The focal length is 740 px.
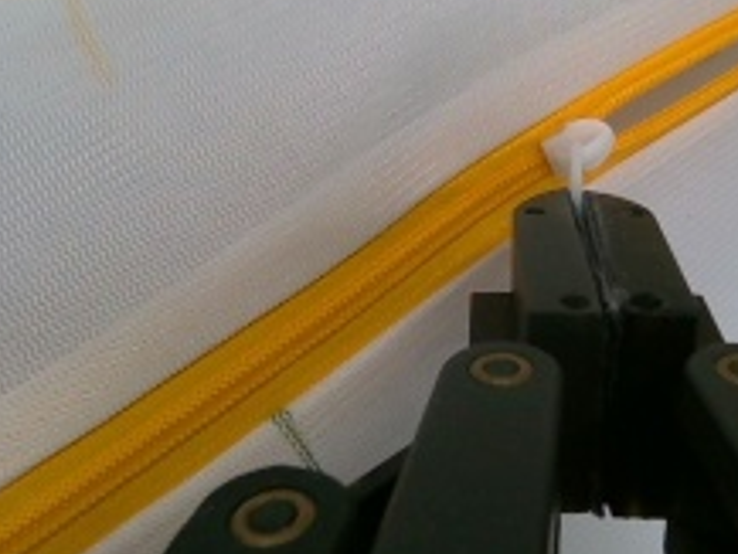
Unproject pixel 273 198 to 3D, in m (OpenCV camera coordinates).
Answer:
(-0.015, -0.013, 0.123)

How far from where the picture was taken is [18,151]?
117mm

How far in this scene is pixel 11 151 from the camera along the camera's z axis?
11.7cm

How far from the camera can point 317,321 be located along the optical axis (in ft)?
0.406

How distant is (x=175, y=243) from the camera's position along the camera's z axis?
120mm

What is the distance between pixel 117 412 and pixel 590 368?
0.239ft

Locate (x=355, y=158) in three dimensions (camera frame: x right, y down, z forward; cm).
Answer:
(-0.2, -2.0, 12.6)

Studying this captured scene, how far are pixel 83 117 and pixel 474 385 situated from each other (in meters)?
0.079

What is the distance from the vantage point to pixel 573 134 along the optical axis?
119 mm

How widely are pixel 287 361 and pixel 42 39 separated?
0.201 ft

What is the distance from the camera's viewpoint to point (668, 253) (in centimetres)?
8.8

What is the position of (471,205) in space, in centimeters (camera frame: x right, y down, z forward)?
(1.7, -1.2, 11.9)

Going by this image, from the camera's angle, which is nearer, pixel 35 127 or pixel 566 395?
pixel 566 395

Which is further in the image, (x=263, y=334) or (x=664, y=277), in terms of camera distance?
(x=263, y=334)

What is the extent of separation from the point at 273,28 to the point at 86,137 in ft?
0.110

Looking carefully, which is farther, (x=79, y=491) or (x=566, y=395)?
(x=79, y=491)

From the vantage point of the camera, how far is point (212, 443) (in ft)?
0.392

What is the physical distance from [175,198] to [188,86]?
0.018 m

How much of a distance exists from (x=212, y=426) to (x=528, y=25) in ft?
0.294

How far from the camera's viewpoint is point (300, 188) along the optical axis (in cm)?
12.4

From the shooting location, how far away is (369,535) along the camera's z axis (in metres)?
0.066
